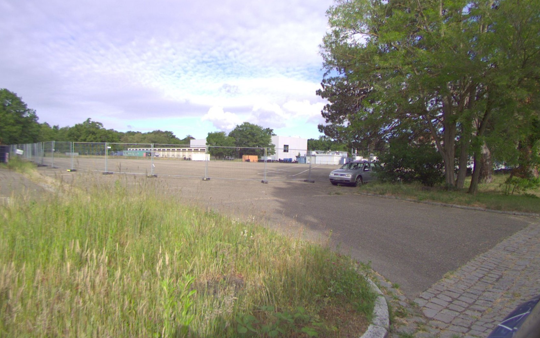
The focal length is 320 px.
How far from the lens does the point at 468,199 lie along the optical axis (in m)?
12.0

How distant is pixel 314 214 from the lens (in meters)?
8.57

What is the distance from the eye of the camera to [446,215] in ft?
31.1

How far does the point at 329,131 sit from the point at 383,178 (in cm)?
676

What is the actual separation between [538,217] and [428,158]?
5.33m

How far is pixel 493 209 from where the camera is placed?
1125 cm

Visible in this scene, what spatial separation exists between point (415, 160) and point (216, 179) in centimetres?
1061

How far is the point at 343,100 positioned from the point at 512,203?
13.7 m

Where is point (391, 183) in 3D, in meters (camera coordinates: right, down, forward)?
(5.95, 0.68, 16.07)

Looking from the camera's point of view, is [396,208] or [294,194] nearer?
[396,208]

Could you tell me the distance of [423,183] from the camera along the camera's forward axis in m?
16.7

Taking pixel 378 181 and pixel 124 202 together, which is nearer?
pixel 124 202

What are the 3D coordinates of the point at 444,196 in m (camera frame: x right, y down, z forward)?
(6.61, 1.00, 12.55)

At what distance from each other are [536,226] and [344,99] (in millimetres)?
15437

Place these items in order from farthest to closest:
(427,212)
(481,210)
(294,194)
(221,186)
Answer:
1. (221,186)
2. (294,194)
3. (481,210)
4. (427,212)

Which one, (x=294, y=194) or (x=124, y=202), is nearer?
(x=124, y=202)

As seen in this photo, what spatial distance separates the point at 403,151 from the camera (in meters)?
15.1

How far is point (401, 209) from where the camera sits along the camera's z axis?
10.0m

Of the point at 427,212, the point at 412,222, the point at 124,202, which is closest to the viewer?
the point at 124,202

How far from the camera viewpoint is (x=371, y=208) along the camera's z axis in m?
9.97

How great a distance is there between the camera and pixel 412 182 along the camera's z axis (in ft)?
54.2

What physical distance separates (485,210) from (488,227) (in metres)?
3.55

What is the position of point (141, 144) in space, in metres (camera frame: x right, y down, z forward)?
(-7.96, -1.49, 19.39)
